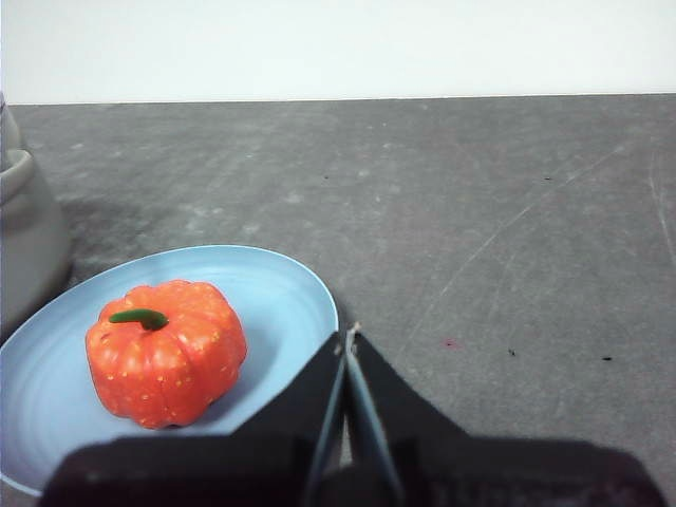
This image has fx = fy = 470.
### The surface at column 362, row 224 and the pumpkin at column 165, row 353: distance? Answer in cm.
Around 23.1 cm.

### Compare the plate at column 284, row 297 with the pumpkin at column 165, row 353: which one is closer to the camera?
Should be the pumpkin.

### How far off is the surface at column 14, row 432 from whoever took this picture? Answer in cm.
25.3 cm from the camera.

### What margin of depth does the surface at column 51, row 85 have over the surface at column 67, row 154? Answer in cm.
It's 20.9 cm deeper.

### What distance is the surface at column 362, row 224 from the camera at? Answer in cm.
Roughly 42.4 cm.

